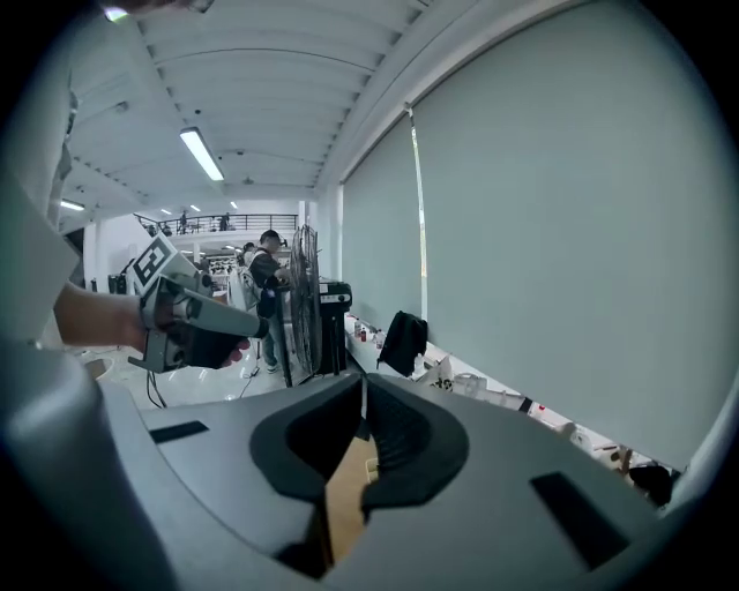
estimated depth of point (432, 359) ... 124.7 centimeters
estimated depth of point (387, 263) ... 172.1 centimeters
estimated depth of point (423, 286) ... 131.5 centimeters
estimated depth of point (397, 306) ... 163.3 centimeters
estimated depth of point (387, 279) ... 174.5 centimeters
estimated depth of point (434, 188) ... 108.9 centimeters
